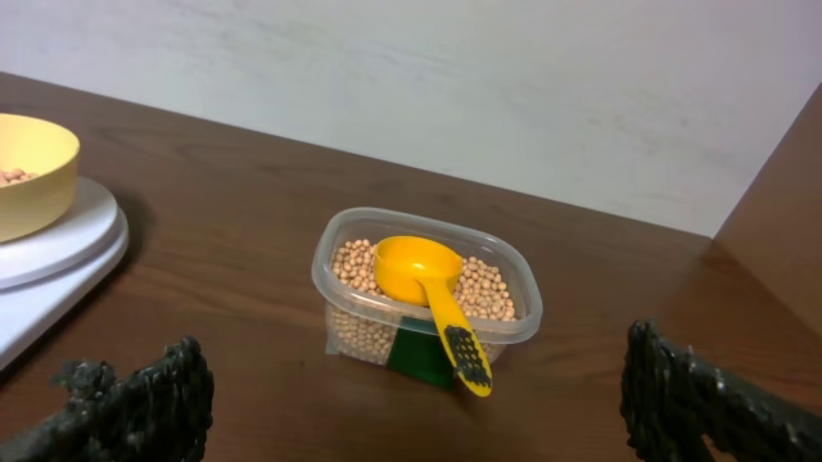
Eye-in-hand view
fingertips nearer the bright yellow plastic scoop or the small round pale yellow bowl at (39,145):
bright yellow plastic scoop
